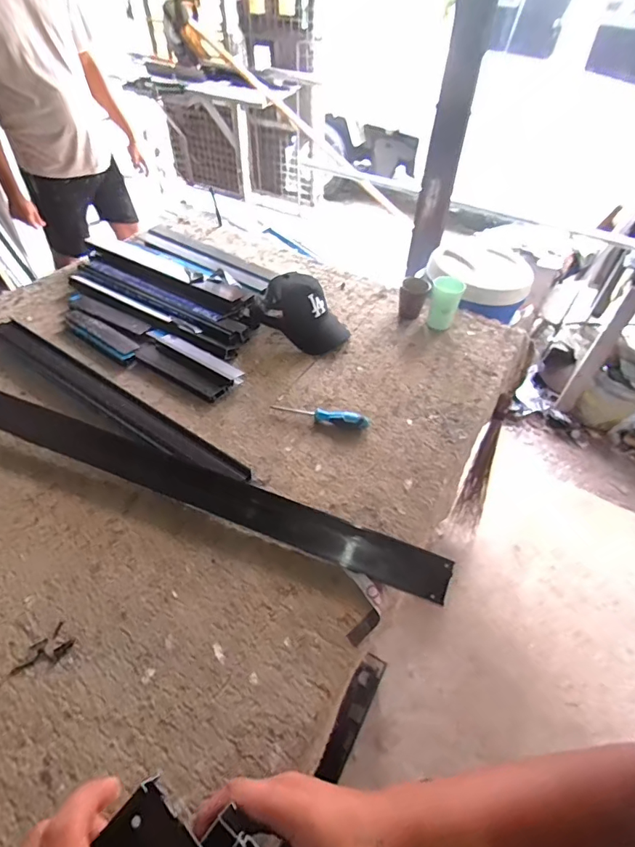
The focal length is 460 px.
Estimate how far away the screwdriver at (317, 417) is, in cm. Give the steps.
Opposite edges: (271, 408), (369, 420)
Real span across the line of sight ≈ 20.5 cm
Span in pixels = √((369 − 271)² + (420 − 408)²) = 99 px
Depth = focal length × real span / span in pixels = 460 × 20.5 / 99 = 95.3 cm
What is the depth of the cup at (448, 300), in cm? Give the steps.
Opposite edges: (452, 277), (432, 330)
Real span across the line of sight ≈ 14.2 cm
Span in pixels = √((452 − 432)² + (330 − 277)²) = 57 px
Depth = focal length × real span / span in pixels = 460 × 14.2 / 57 = 114.6 cm
